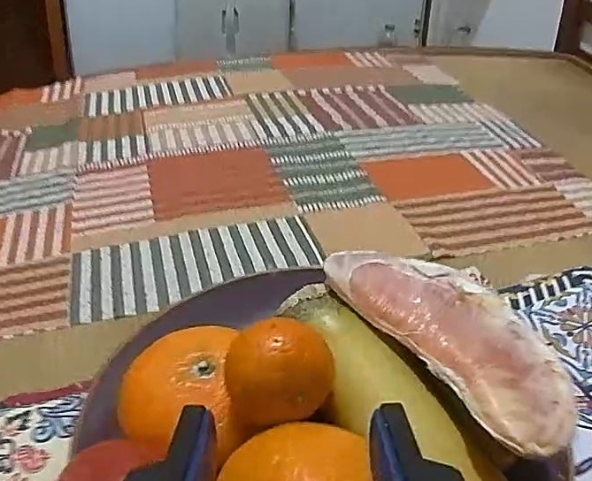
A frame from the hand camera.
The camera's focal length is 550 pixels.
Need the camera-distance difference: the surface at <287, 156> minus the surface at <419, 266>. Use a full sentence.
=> The front-to-back separation from the surface at <419, 266> back to the surface at <287, 156> is 63.2 centimetres.
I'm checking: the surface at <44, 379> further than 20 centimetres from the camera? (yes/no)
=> Yes.
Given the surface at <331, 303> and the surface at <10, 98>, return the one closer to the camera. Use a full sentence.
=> Between the surface at <10, 98> and the surface at <331, 303>, the nearer to the camera turns out to be the surface at <331, 303>.
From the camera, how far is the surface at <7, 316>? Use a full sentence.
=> The estimated depth of the surface at <7, 316> from the camera is 53.8 centimetres.
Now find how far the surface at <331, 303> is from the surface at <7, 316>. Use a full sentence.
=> The surface at <331, 303> lies at a distance from the surface at <7, 316> of about 48.2 centimetres.
